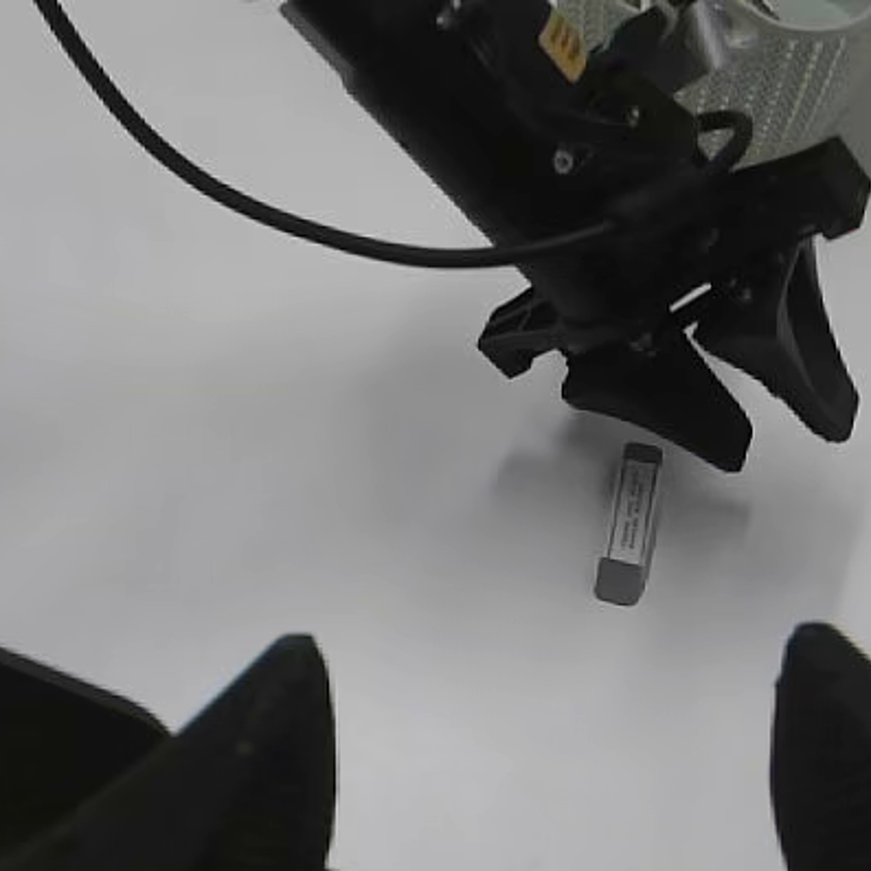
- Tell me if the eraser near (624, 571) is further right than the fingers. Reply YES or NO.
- YES
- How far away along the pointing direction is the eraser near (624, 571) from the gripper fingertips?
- about 9.1 in
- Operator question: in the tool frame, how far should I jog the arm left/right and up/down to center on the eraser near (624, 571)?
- right by 1.0 in, down by 4.3 in
